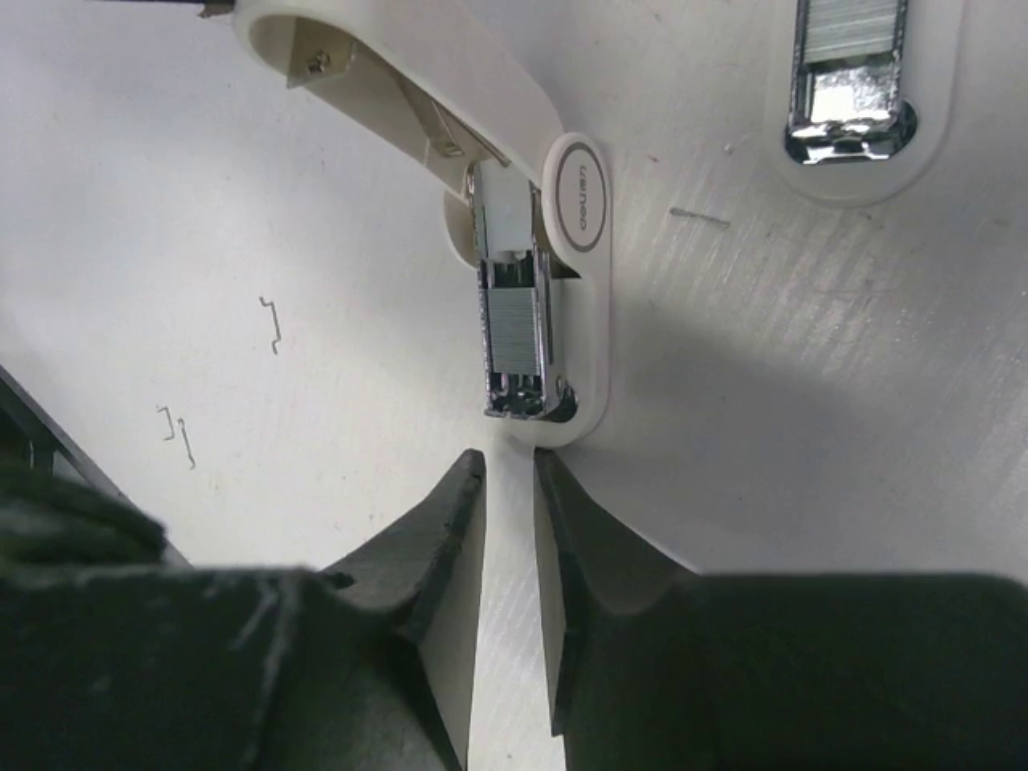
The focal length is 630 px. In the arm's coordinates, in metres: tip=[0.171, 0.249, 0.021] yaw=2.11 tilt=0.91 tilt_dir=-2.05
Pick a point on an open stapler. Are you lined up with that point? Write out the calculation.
Open stapler: pixel (554, 304)
Where the gripper would land if it went straight down: (525, 458)
Error right in the picture ≈ 0.015 m
Error up in the picture ≈ 0.037 m
Picture right, in the arm's axes = (cos(yaw), sin(yaw)) = (cos(2.11), sin(2.11)) = (-0.513, 0.858)
Picture up, in the arm's axes = (-sin(yaw), cos(yaw)) = (-0.858, -0.513)
Move = error right × picture right + error up × picture up = 0.015 × (-0.513, 0.858) + 0.037 × (-0.858, -0.513) = (-0.039, -0.006) m
Target = tip + move = (0.171, 0.249) + (-0.039, -0.006) = (0.132, 0.243) m
Length of the move = √((-0.039)² + (-0.006)²) = 0.039 m
Lined up (within 0.02 m)? 0.039 ≥ 0.02, so no
